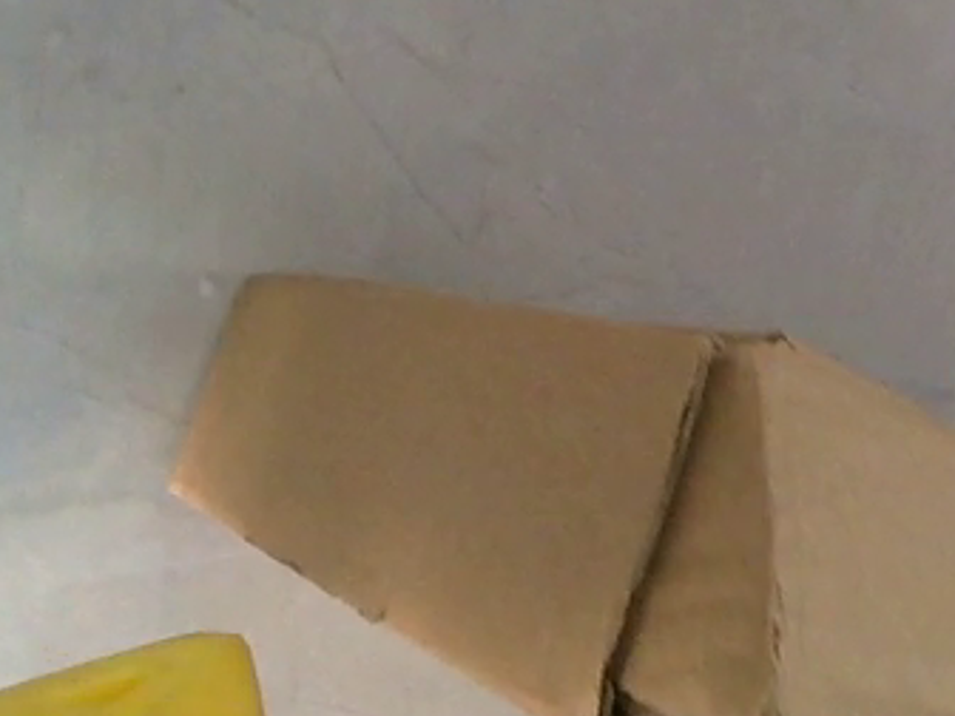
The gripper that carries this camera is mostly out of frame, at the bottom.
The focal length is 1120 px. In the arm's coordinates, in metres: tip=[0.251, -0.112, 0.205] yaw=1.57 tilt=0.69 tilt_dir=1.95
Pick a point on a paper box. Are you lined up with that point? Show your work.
Paper box: pixel (706, 546)
Where the gripper would land if lowered straight down: (105, 290)
Error right in the image ≈ 0.027 m
Error up in the image ≈ -0.004 m
Image right, in the arm's axes = (cos(yaw), sin(yaw)) = (cos(1.57), sin(1.57)) = (0.001, 1.000)
Image up, in the arm's axes = (-sin(yaw), cos(yaw)) = (-1.000, 0.001)
Move = error right × image right + error up × image up = 0.027 × (0.001, 1.000) + (-0.004) × (-1.000, 0.001) = (0.004, 0.027) m
New position = tip + move = (0.251, -0.112) + (0.004, 0.027) = (0.255, -0.085) m
Distance to move = √(0.004² + 0.027²) = 0.027 m
Lined up (within 0.02 m)? 0.027 ≥ 0.02, so no
